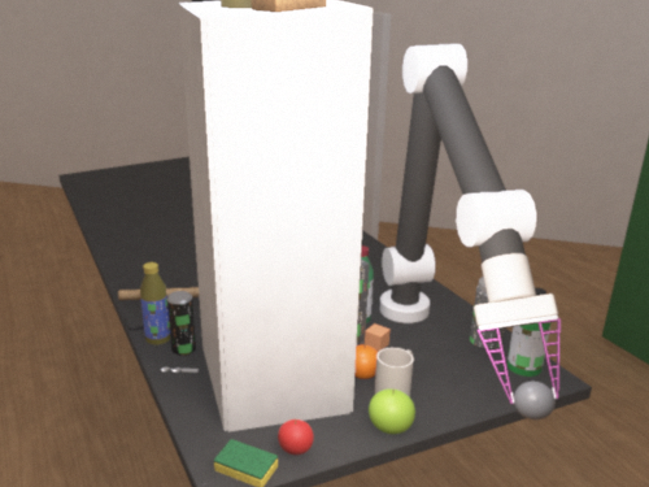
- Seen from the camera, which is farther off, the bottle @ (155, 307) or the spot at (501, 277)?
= bottle @ (155, 307)
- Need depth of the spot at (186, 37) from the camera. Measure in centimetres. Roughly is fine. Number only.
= 107
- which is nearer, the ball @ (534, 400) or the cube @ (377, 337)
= ball
